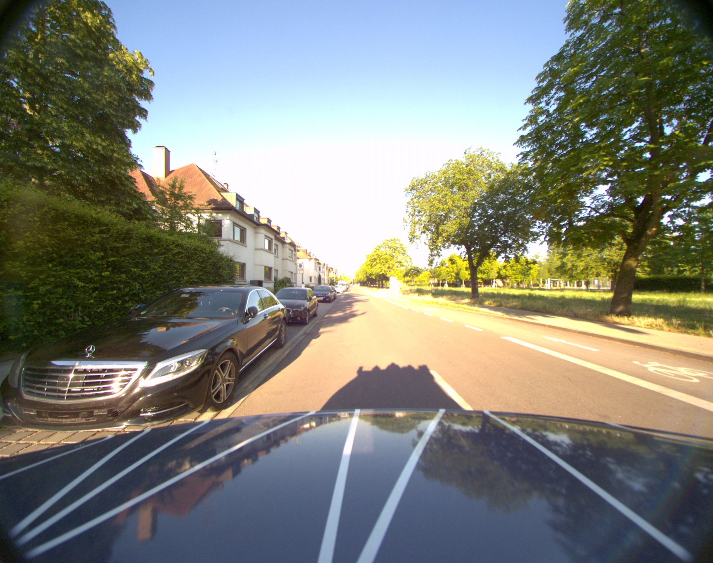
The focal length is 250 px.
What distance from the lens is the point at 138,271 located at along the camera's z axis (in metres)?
6.83

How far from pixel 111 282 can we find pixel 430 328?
30.2 ft

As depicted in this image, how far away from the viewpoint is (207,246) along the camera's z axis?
1225 cm

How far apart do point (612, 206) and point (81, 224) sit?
1489cm

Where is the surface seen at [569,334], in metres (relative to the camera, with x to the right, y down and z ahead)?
(6.03, 1.43, 7.13)

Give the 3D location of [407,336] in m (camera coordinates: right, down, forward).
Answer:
(1.55, 1.63, 7.84)

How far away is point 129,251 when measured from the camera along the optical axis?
6.41m

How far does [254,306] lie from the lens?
4.78 m

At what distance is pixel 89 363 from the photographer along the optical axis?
2527mm

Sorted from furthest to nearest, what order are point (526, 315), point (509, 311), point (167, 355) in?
1. point (509, 311)
2. point (526, 315)
3. point (167, 355)

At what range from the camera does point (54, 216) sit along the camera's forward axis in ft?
15.4

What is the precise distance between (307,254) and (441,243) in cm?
3684

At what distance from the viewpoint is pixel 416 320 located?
10987mm

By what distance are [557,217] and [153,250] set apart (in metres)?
13.5

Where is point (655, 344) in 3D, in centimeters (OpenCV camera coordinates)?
(693, 139, 583)

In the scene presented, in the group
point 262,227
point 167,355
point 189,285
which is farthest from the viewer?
point 262,227

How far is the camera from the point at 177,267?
328 inches

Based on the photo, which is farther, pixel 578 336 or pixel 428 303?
pixel 428 303

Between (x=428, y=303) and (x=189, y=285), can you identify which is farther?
(x=428, y=303)

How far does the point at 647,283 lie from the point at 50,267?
53623mm

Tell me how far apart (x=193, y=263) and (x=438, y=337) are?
347 inches

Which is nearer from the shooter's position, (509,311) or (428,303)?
(509,311)

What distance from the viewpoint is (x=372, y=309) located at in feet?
53.0
